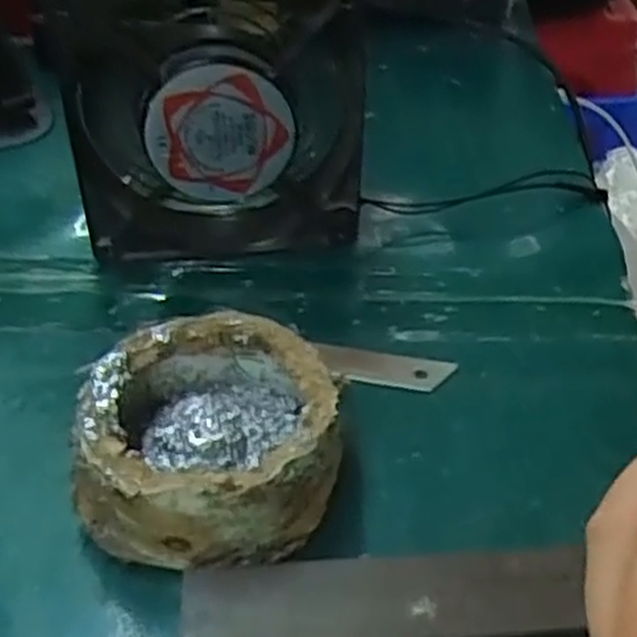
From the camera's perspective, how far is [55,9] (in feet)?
1.10

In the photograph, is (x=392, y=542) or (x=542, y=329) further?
(x=542, y=329)

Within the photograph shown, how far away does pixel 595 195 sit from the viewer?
453 mm

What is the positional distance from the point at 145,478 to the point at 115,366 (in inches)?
2.14

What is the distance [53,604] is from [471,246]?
247 mm

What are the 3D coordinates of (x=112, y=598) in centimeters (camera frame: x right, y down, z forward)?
(-6.3, 8.5, 26.7)

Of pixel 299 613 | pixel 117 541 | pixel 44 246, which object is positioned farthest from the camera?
pixel 44 246

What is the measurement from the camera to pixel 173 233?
409 millimetres

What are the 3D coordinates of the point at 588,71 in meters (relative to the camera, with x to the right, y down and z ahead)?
(0.425, -0.387, 1.379)

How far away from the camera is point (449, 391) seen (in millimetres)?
340

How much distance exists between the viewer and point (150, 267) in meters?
0.40

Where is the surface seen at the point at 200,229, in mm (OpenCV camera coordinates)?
(-55, -41, 419)

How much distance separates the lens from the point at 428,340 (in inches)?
14.23

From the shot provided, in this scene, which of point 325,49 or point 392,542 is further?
point 325,49

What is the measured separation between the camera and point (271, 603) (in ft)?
0.82

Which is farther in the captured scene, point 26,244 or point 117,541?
point 26,244

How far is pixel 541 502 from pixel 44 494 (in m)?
0.17

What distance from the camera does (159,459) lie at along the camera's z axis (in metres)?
0.29

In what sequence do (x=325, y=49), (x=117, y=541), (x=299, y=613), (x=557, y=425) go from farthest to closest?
(x=325, y=49)
(x=557, y=425)
(x=117, y=541)
(x=299, y=613)

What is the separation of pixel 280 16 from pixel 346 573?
21.5cm

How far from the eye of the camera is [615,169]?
826 mm

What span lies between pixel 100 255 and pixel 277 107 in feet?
0.34

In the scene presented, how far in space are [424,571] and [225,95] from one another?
0.673 ft
